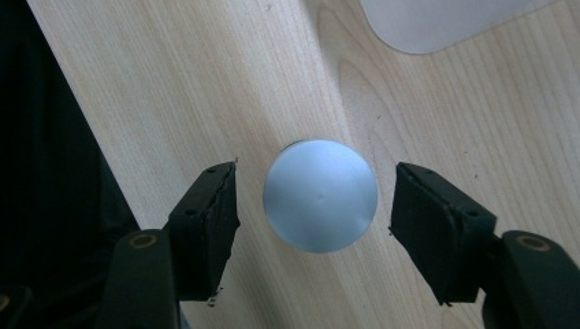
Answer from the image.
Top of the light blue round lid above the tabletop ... 5.5 centimeters
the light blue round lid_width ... 3.9 centimeters
